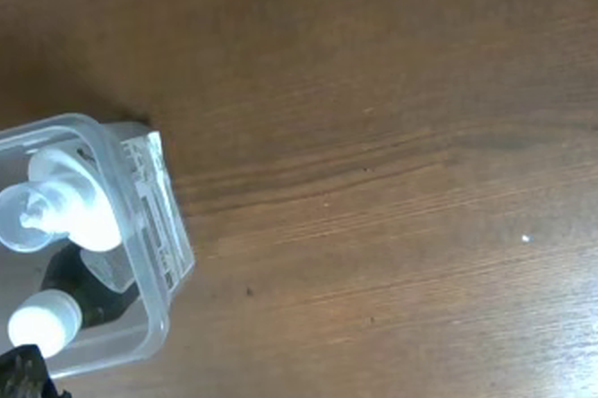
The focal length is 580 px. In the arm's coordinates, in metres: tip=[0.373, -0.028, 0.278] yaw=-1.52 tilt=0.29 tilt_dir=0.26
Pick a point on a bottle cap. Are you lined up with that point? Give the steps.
Bottle cap: pixel (43, 325)
Going straight down, the gripper lands at: (357, 154)
Offset right in the picture ≈ -0.154 m
Offset up in the picture ≈ -0.073 m
Picture right, in the arm's axes = (cos(yaw), sin(yaw)) = (cos(-1.52), sin(-1.52)) = (0.051, -0.999)
Picture up, in the arm's axes = (-sin(yaw), cos(yaw)) = (0.999, 0.051)
Move = offset right × picture right + offset up × picture up = -0.154 × (0.051, -0.999) + (-0.073) × (0.999, 0.051) = (-0.081, 0.150) m
Target = tip + move = (0.373, -0.028) + (-0.081, 0.150) = (0.292, 0.122) m
Distance to move = √((-0.081)² + 0.150²) = 0.170 m
Lined up (within 0.02 m)? 0.170 ≥ 0.02, so no
